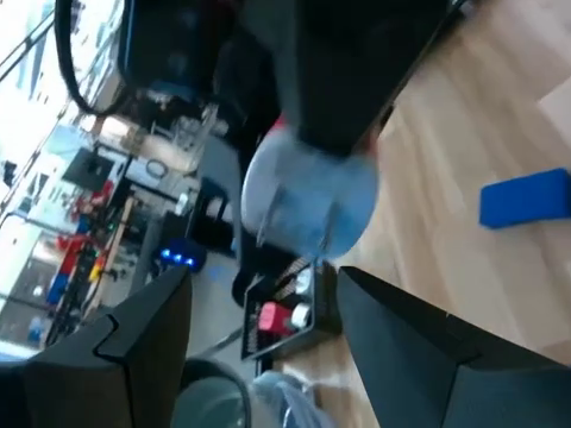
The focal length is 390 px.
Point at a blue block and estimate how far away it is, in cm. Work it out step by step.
Location: (528, 199)
Edges: (524, 176), (530, 221)
Apparent size = √((530 - 524)² + (221 - 176)²) = 45 px
Physical size ≈ 3.5 cm
Distance = focal length × physical size / apparent size = 390 × 3.5 / 45 = 30.3 cm
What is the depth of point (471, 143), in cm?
37.4
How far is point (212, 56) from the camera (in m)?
0.17
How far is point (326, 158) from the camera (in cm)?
8.1
